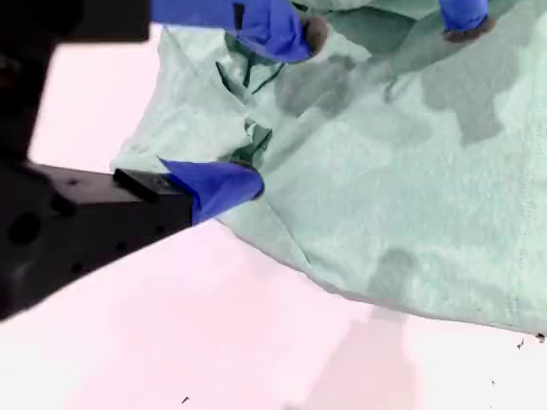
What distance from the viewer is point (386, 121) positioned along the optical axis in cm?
16.5

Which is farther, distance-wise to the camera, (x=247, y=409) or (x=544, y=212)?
(x=247, y=409)

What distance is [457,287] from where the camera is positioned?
0.444 ft

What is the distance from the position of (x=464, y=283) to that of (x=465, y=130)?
5.8 centimetres

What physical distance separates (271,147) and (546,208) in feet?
0.37

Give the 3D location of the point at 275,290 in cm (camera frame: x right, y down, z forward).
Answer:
(0.1, 4.2, 18.5)

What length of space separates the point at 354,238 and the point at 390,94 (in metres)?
0.07

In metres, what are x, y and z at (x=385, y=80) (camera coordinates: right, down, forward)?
(0.050, -0.055, 0.168)

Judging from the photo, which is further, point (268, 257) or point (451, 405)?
point (268, 257)

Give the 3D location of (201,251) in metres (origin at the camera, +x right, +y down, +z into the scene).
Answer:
(-0.042, 0.027, 0.221)

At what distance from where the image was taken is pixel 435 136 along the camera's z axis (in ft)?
0.50

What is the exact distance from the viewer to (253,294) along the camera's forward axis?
19.2cm

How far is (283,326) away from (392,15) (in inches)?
5.91

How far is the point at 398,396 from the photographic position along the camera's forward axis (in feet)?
0.46

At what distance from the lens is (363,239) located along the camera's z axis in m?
0.16

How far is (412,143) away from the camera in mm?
157

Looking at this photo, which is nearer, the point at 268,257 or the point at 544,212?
the point at 544,212

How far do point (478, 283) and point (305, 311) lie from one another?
74mm

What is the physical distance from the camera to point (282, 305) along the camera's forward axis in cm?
18.1

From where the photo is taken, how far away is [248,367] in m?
0.19

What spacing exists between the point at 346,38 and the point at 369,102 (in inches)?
1.40
